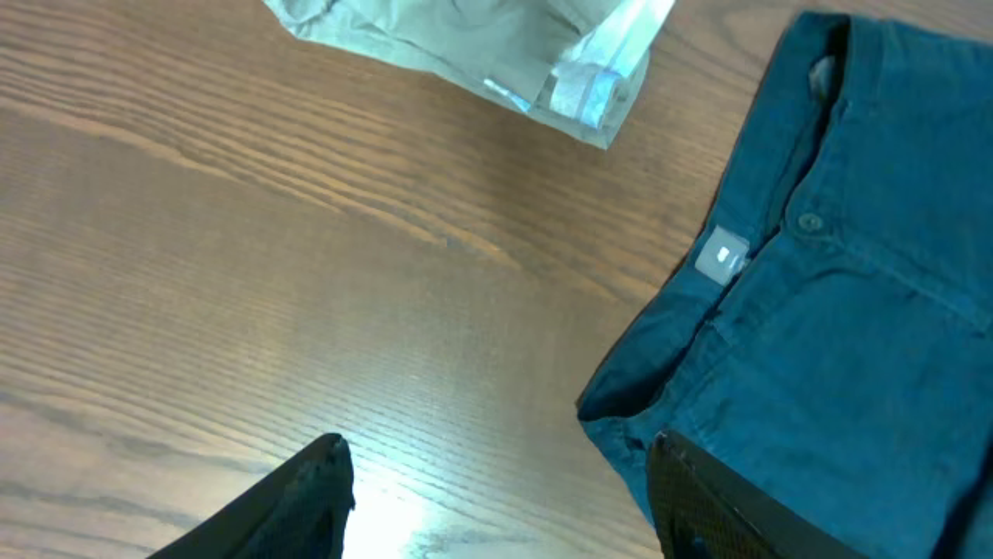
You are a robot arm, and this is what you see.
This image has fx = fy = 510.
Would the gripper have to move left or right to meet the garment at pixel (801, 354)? right
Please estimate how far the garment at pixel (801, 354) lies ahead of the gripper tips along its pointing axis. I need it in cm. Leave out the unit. 24.6
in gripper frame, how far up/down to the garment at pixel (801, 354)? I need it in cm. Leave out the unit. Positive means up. -14.6
